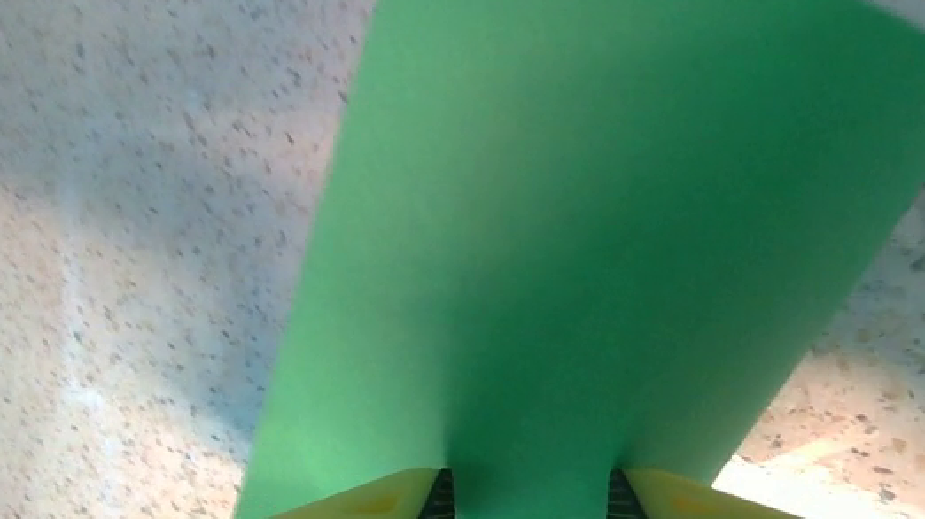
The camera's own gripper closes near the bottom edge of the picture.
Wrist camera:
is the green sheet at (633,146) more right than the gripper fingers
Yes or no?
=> Yes.
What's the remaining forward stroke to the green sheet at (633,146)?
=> 3.5 centimetres.
